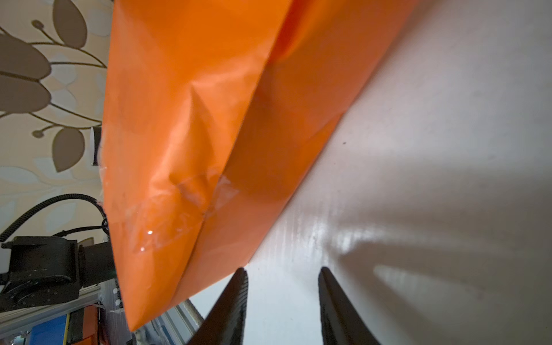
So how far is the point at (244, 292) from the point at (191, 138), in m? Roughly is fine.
~0.07 m

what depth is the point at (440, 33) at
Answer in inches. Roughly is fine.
~3 in

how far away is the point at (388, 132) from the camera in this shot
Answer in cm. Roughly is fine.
~9 cm

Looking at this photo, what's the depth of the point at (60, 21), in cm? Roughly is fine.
~48 cm

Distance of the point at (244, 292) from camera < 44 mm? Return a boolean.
False

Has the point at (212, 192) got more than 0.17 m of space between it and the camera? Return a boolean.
False

